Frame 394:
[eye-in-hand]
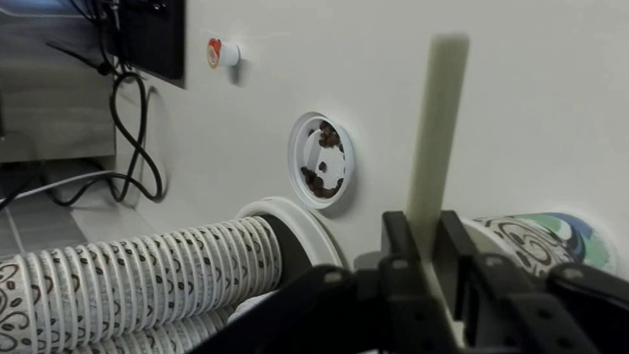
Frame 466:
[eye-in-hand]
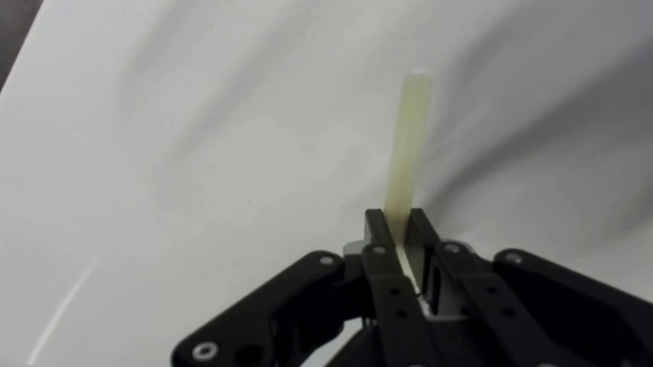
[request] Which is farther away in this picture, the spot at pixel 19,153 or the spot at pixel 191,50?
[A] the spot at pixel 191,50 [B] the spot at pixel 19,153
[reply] [B] the spot at pixel 19,153
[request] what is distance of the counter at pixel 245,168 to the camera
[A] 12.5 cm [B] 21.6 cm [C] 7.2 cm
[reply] [B] 21.6 cm
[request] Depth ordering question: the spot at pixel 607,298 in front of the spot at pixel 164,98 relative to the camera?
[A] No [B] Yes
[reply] [B] Yes
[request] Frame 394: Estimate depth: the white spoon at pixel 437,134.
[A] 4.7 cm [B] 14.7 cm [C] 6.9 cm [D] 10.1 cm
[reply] [B] 14.7 cm
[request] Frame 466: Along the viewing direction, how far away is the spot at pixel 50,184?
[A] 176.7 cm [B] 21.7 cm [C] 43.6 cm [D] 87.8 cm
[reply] [B] 21.7 cm
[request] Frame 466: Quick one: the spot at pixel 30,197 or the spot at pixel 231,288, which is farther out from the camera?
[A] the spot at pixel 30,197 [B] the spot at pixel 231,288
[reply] [B] the spot at pixel 231,288
